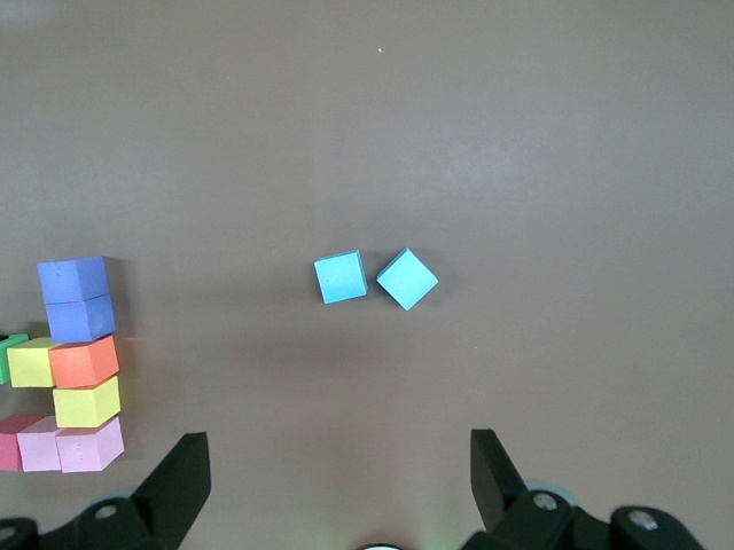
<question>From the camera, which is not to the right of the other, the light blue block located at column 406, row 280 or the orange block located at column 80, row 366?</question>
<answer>The orange block</answer>
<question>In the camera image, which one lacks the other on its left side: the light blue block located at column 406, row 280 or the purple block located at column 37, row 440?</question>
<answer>The purple block</answer>
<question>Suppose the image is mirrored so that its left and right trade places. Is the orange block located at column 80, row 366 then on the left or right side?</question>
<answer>Right</answer>
